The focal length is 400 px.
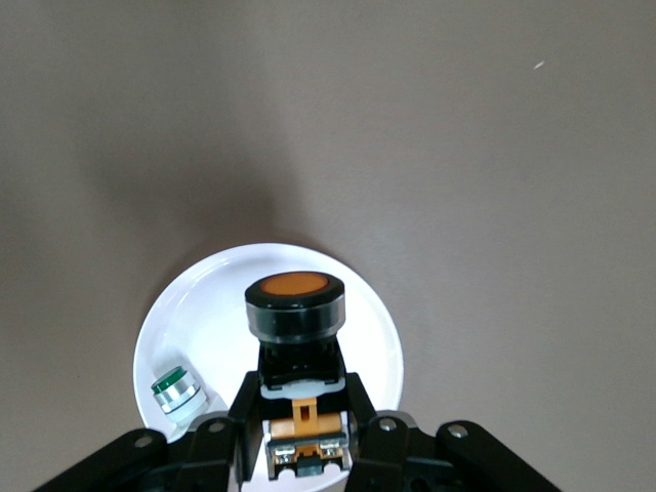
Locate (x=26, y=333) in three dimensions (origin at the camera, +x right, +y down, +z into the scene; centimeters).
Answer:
(-21.2, 6.0, 27.4)

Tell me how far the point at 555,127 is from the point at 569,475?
0.897 ft

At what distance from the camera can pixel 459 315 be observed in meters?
0.296

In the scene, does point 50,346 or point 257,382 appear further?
point 50,346

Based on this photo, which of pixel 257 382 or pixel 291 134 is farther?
pixel 291 134

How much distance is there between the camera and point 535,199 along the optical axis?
291mm

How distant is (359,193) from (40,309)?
0.236 meters

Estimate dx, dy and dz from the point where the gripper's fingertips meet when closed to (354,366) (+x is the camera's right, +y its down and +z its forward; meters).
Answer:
(0.028, 0.027, 0.125)

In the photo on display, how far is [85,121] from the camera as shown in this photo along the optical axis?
0.263 m

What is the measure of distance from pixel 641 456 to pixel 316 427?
33.4 cm

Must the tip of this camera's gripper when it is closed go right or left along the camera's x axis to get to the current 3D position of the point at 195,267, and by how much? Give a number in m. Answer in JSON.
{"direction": "left", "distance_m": 0.077}

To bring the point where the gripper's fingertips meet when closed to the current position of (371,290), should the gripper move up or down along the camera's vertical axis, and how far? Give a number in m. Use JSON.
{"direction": "up", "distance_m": 0.030}

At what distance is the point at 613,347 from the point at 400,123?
24.1 centimetres

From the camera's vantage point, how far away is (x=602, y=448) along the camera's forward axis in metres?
0.316

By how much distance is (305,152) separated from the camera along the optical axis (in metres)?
0.276

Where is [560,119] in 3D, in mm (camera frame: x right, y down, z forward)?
(167, -94, 287)

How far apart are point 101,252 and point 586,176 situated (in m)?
0.353

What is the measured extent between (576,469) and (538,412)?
0.061 m

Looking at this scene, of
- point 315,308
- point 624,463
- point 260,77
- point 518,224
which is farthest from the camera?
point 624,463

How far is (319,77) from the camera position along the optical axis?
272mm

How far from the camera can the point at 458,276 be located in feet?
0.961

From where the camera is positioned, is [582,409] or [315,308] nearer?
[315,308]

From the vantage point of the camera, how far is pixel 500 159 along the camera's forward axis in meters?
0.286

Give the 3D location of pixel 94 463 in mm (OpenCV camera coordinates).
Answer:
(-59, 55, 99)

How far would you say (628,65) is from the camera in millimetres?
286

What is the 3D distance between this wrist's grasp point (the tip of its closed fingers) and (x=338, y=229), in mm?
141

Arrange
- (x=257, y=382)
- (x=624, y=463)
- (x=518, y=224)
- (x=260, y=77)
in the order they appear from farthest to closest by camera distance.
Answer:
(x=624, y=463)
(x=518, y=224)
(x=260, y=77)
(x=257, y=382)
